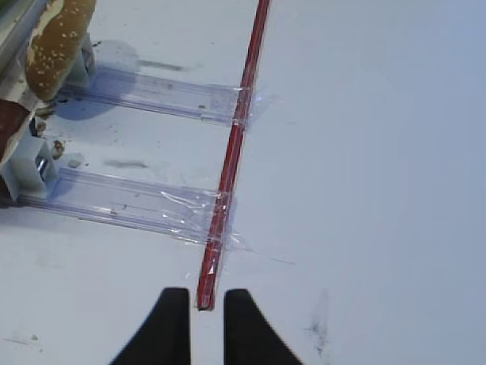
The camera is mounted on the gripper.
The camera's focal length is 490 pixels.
Operator check: the thin red strip at (237, 130) left or right of TCP?
right
Along the tool's pointing axis, how far past the tip is the thin red strip at (237, 130)? Round it.
~28 cm
